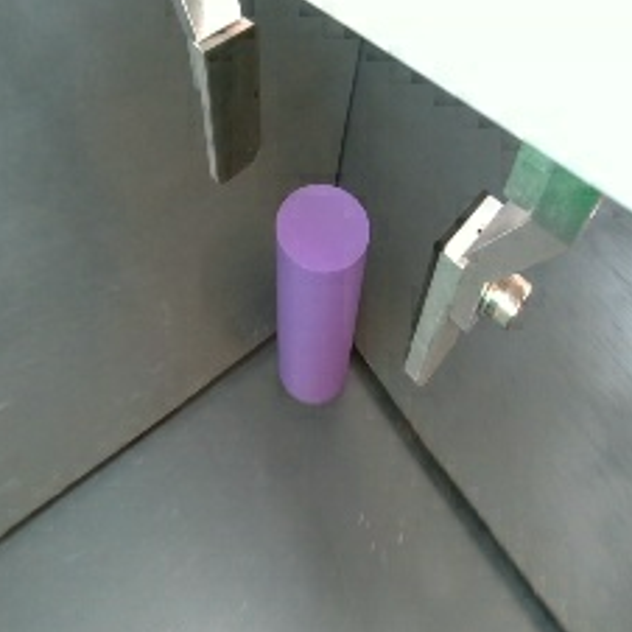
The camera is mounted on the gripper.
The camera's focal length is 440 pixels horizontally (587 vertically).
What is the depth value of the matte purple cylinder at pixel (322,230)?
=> 23.1 cm
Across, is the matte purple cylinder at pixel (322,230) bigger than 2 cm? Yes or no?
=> yes
